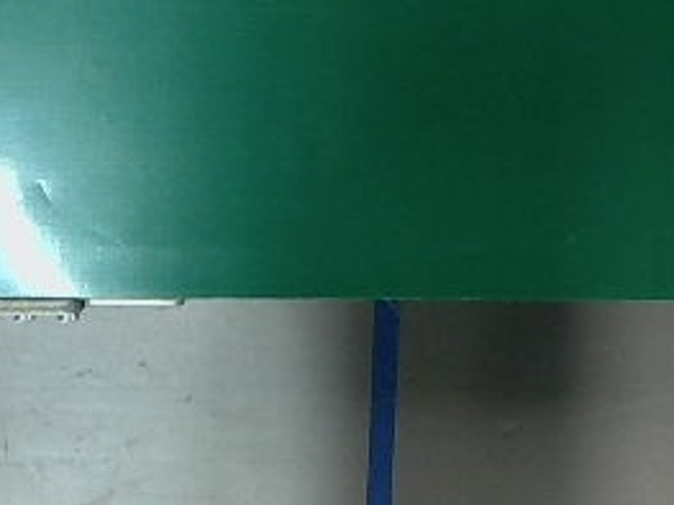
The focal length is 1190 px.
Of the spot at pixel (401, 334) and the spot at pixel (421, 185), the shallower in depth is the spot at pixel (421, 185).
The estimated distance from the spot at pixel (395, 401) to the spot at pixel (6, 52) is 20.7 cm.
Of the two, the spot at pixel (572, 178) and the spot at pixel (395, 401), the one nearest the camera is the spot at pixel (572, 178).
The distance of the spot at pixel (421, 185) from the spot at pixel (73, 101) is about 11.9 cm.
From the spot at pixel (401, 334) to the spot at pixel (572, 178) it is 11.1 cm.
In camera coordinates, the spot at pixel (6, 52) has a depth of 38.2 cm.
